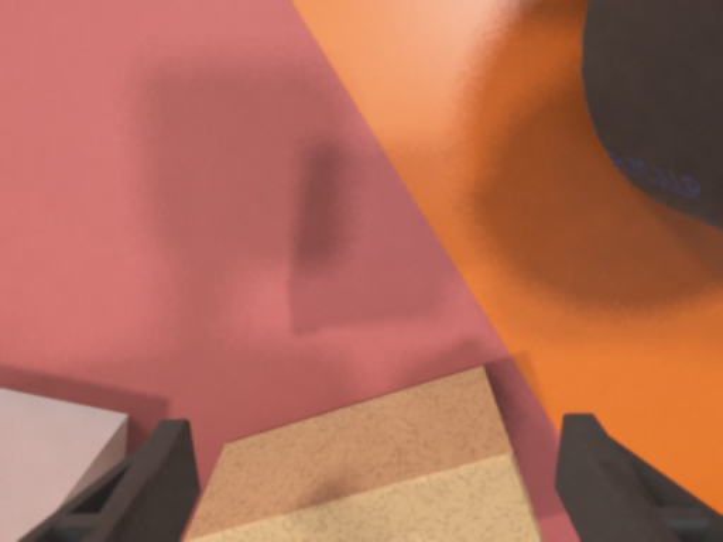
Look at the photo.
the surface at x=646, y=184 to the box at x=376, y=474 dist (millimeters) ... 77
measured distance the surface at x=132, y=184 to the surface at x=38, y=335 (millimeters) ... 49
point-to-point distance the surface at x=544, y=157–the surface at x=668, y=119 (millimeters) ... 37
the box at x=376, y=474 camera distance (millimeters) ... 104
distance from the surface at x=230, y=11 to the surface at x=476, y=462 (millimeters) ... 99
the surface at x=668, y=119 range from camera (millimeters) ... 70
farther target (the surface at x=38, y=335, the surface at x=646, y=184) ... surface at x=38, y=335
